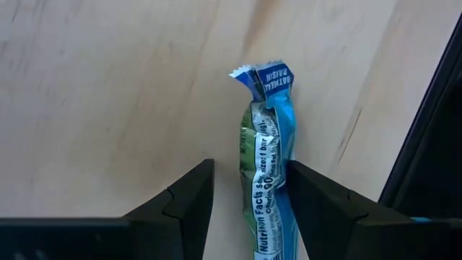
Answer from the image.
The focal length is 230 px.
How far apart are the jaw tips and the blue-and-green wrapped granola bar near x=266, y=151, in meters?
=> 0.026 meters.
